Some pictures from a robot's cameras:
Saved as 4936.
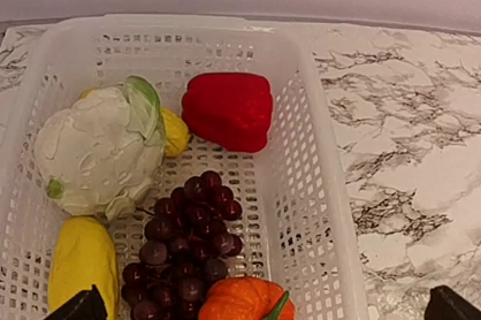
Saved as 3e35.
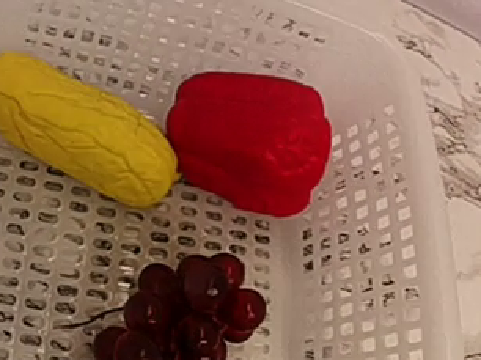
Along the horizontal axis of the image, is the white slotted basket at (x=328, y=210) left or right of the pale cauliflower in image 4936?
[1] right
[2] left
1

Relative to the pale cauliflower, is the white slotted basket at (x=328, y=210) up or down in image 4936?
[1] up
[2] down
2

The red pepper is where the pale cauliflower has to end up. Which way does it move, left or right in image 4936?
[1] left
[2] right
2

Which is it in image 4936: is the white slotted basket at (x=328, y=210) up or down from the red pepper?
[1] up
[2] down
2

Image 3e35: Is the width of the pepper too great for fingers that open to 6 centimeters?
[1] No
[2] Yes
2

